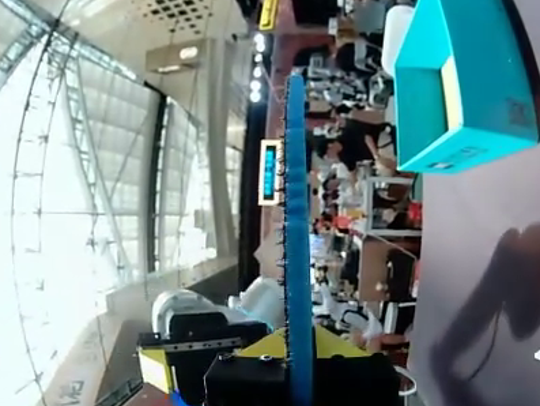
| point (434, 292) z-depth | 671 millimeters |
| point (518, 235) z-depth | 319 millimeters |
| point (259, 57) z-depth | 6363 millimeters |
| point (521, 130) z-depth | 268 millimeters |
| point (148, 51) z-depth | 5909 millimeters |
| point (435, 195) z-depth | 717 millimeters |
